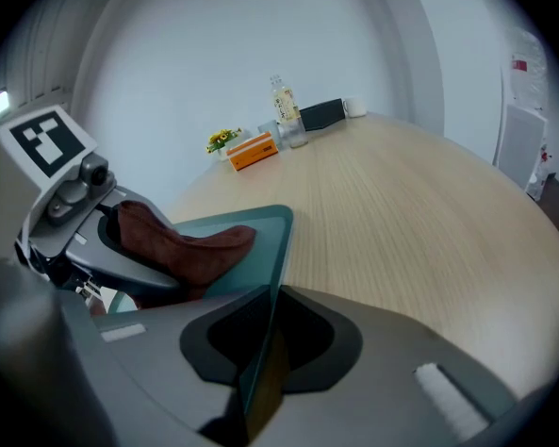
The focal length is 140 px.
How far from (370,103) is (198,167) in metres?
1.24

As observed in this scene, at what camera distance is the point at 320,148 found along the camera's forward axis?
333mm

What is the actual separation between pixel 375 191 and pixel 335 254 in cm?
10.2

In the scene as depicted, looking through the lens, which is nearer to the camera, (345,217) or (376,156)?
(345,217)

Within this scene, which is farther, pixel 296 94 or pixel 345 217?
pixel 296 94

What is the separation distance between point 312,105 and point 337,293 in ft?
2.89

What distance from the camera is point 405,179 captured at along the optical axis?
14.8 centimetres

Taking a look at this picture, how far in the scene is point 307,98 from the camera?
0.60 meters

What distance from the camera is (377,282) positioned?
9.1 centimetres

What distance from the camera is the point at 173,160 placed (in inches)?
37.75

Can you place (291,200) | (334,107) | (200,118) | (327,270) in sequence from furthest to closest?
(200,118), (334,107), (291,200), (327,270)

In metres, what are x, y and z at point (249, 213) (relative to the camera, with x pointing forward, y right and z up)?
(0.202, -0.044, 0.014)

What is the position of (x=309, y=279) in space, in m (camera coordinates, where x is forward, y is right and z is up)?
(0.116, 0.026, -0.048)

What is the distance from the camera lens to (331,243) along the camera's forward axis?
13.2cm

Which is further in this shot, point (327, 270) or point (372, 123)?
point (372, 123)

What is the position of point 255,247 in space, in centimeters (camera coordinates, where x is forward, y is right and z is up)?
(16.4, -2.7, -2.8)

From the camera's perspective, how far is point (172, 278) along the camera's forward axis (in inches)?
3.99

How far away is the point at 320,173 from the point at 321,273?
0.18 m

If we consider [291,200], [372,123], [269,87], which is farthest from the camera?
[269,87]

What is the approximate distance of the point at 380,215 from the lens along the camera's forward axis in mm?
130

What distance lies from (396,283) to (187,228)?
0.34 metres

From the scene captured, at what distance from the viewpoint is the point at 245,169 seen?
17.21 inches

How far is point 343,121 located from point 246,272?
70.3 cm
